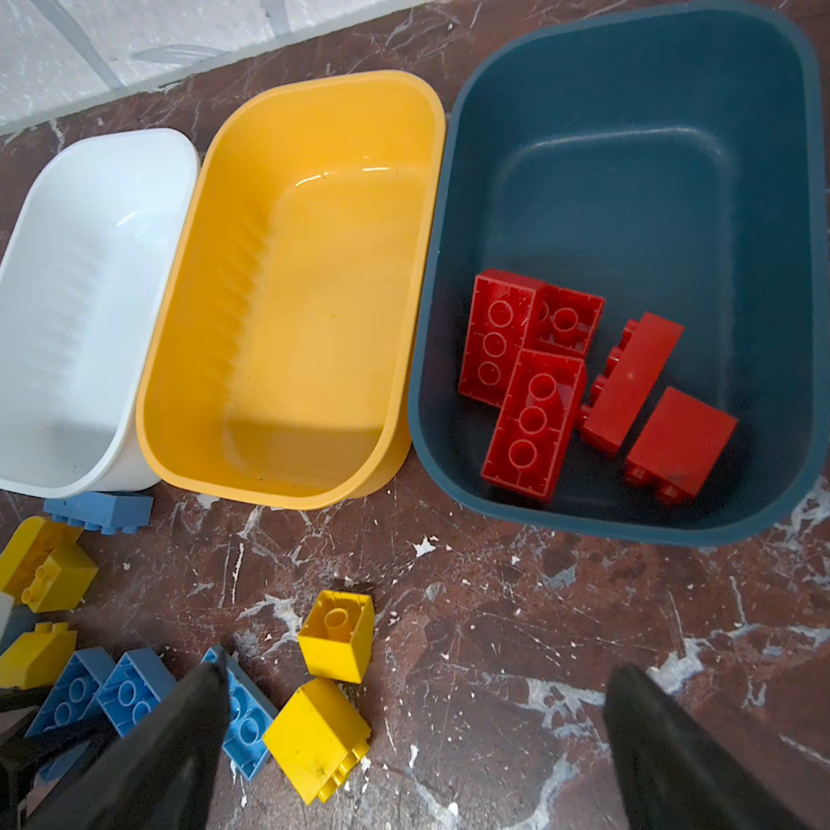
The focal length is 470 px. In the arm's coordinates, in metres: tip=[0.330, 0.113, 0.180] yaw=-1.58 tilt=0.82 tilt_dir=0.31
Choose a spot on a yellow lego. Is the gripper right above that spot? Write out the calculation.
Yellow lego: pixel (319, 733)
Going straight down, the gripper lands at: (506, 612)
Error right in the picture ≈ -0.092 m
Error up in the picture ≈ -0.051 m
Picture right, in the arm's axes = (cos(yaw), sin(yaw)) = (cos(-1.58), sin(-1.58)) = (-0.009, -1.000)
Picture up, in the arm's axes = (-sin(yaw), cos(yaw)) = (1.000, -0.009)
Move = error right * picture right + error up * picture up = -0.092 * (-0.009, -1.000) + (-0.051) * (1.000, -0.009) = (-0.050, 0.092) m
Target = tip + move = (0.330, 0.113) + (-0.050, 0.092) = (0.280, 0.205) m
Distance to move = sqrt((-0.050)^2 + 0.092^2) = 0.105 m
Lined up (within 0.02 m)? 0.105 >= 0.02, so no
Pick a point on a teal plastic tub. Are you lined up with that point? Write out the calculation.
Teal plastic tub: pixel (632, 171)
Going straight down, the gripper lands at: (506, 612)
Error right in the picture ≈ 0.093 m
Error up in the picture ≈ 0.235 m
Picture right, in the arm's axes = (cos(yaw), sin(yaw)) = (cos(-1.58), sin(-1.58)) = (-0.009, -1.000)
Picture up, in the arm's axes = (-sin(yaw), cos(yaw)) = (1.000, -0.009)
Move = error right * picture right + error up * picture up = 0.093 * (-0.009, -1.000) + 0.235 * (1.000, -0.009) = (0.234, -0.095) m
Target = tip + move = (0.330, 0.113) + (0.234, -0.095) = (0.564, 0.018) m
Distance to move = sqrt(0.234^2 + (-0.095)^2) = 0.253 m
Lined up (within 0.02 m)? 0.253 >= 0.02, so no
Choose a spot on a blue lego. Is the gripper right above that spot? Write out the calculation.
Blue lego: pixel (254, 710)
Going straight down, the gripper lands at: (506, 612)
Error right in the picture ≈ -0.147 m
Error up in the picture ≈ -0.050 m
Picture right, in the arm's axes = (cos(yaw), sin(yaw)) = (cos(-1.58), sin(-1.58)) = (-0.009, -1.000)
Picture up, in the arm's axes = (-sin(yaw), cos(yaw)) = (1.000, -0.009)
Move = error right * picture right + error up * picture up = -0.147 * (-0.009, -1.000) + (-0.050) * (1.000, -0.009) = (-0.049, 0.147) m
Target = tip + move = (0.330, 0.113) + (-0.049, 0.147) = (0.281, 0.260) m
Distance to move = sqrt((-0.049)^2 + 0.147^2) = 0.155 m
Lined up (within 0.02 m)? 0.155 >= 0.02, so no
